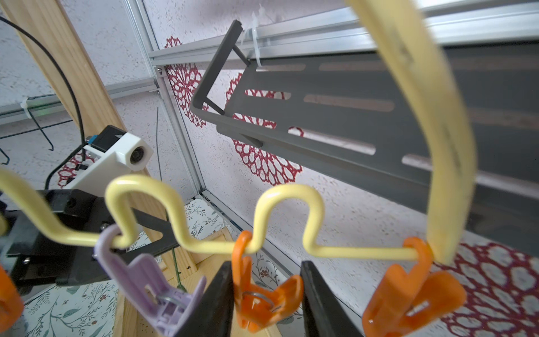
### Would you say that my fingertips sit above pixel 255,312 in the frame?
Yes.

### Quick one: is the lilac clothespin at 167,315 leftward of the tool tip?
Yes

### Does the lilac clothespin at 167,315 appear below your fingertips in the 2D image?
Yes.

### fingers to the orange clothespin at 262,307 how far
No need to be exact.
Distance from the claw tips to the orange clothespin at 262,307 is estimated at 2 centimetres.

